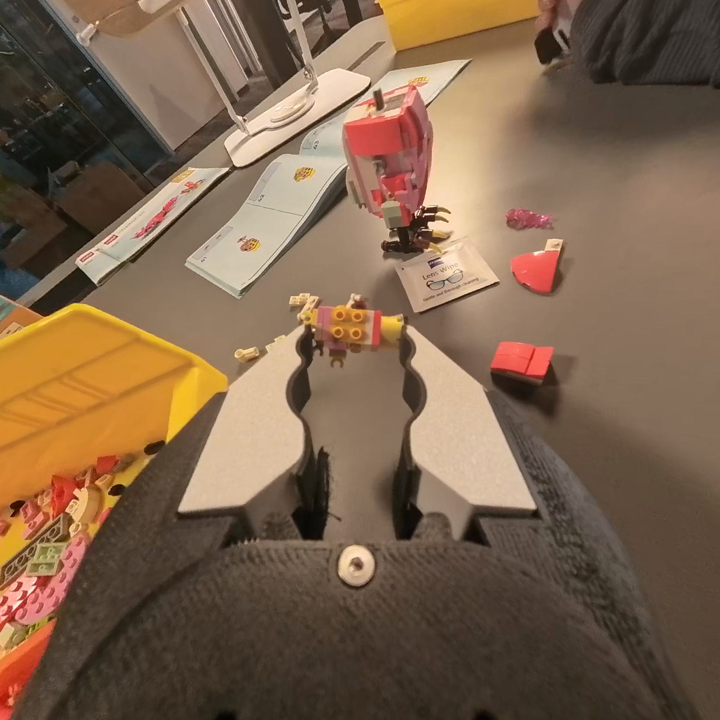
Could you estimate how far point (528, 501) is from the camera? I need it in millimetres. 64 mm
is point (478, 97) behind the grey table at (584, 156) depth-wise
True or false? true
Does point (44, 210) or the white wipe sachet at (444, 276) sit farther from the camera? point (44, 210)
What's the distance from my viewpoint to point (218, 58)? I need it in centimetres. 306.7 cm
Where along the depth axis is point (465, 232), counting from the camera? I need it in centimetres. 21.8 cm
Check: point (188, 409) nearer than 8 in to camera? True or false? true
